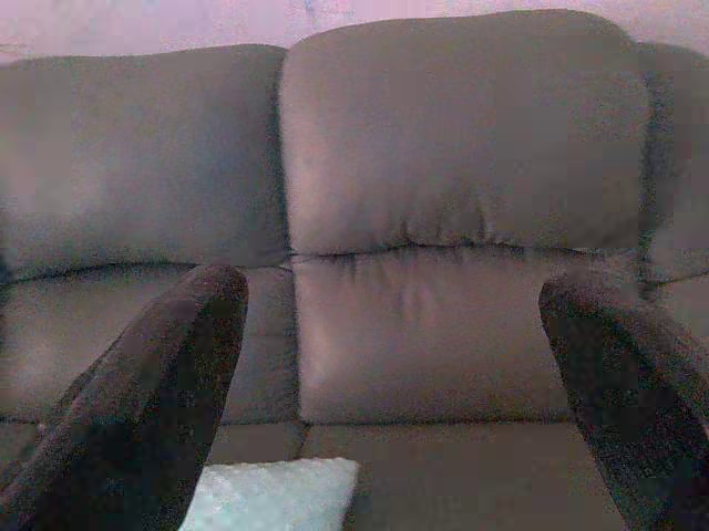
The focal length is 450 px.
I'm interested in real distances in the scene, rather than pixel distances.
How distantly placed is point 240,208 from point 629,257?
0.613m

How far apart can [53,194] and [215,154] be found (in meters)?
0.271

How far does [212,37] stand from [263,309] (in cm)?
55.7

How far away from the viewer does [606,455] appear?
0.078m

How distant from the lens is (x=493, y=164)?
0.633 metres

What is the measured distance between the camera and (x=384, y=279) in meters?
0.703

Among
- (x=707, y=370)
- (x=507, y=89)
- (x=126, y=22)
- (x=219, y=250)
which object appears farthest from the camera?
(x=126, y=22)

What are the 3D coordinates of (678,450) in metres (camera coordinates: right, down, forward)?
(0.044, 0.026, 0.061)

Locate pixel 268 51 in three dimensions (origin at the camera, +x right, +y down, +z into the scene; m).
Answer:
(-0.132, -0.328, 0.688)

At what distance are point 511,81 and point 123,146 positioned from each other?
0.574 m

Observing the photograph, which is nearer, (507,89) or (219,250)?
(507,89)

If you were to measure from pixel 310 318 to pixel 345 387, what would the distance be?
0.121 meters

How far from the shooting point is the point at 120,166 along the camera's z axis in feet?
2.225

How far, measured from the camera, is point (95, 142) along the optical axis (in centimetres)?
67.7

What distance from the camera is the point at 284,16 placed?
0.857 metres

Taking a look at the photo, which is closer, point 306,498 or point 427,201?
point 306,498

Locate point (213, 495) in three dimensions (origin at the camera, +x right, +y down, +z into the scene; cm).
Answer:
(-14.8, 24.4, 47.1)

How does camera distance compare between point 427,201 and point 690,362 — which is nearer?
point 690,362

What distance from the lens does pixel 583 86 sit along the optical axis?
0.625m

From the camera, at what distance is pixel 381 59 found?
63.3 cm

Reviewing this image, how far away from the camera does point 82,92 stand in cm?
68.0

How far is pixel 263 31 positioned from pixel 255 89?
277 mm

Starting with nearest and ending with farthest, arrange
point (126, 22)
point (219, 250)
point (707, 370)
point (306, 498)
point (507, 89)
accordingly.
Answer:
point (707, 370), point (306, 498), point (507, 89), point (219, 250), point (126, 22)
